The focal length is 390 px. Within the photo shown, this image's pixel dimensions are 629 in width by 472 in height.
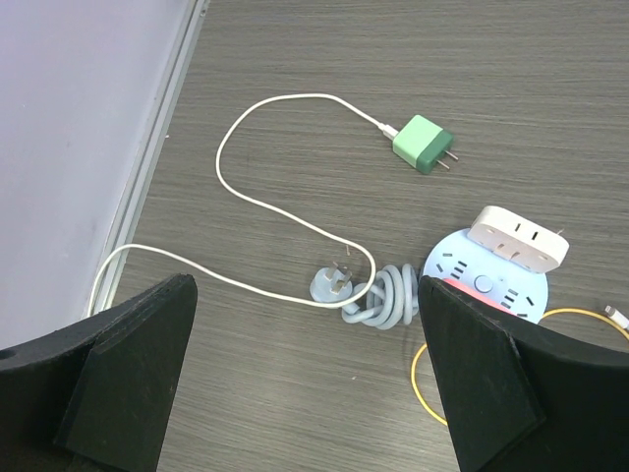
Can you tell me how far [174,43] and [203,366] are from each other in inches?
17.22

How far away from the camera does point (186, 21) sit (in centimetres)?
54.0

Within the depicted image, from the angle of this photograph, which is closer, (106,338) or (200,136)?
(106,338)

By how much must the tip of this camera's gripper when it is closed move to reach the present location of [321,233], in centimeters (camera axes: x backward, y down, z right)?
(-23.7, -2.3, 1.0)

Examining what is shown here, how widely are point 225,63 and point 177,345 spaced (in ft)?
1.421

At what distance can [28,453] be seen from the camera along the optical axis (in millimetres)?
66

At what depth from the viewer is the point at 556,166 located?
0.364 meters

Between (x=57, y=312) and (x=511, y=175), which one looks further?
(x=57, y=312)

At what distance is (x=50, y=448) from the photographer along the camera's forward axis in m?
0.069

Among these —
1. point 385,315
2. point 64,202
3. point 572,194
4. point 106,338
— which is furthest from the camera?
point 64,202

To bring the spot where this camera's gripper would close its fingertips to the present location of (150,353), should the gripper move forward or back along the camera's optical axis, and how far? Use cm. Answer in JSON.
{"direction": "back", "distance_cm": 4.1}

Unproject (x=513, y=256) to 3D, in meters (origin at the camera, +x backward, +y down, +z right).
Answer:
(-0.301, 0.014, 0.156)

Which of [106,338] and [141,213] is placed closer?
[106,338]

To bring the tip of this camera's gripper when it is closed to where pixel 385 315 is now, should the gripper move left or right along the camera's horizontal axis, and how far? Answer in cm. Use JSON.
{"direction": "right", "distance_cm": 6.0}

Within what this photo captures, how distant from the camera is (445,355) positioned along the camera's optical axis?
120 millimetres

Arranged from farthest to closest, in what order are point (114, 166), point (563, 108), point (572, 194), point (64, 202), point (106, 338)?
point (114, 166), point (64, 202), point (563, 108), point (572, 194), point (106, 338)

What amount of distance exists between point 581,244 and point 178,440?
0.410 meters

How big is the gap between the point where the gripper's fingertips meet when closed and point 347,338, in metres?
0.221

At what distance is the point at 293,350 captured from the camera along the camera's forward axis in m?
0.362

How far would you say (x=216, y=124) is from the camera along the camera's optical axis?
1.481ft

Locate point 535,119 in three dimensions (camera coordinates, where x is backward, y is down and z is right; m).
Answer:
(-0.381, -0.118, 0.219)

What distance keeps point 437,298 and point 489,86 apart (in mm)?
355

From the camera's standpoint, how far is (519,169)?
0.370m

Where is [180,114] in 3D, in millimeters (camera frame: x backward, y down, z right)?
(-467, -150, -164)

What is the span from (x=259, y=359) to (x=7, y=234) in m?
0.270

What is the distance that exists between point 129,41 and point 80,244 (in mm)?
255

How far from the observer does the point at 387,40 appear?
440 mm
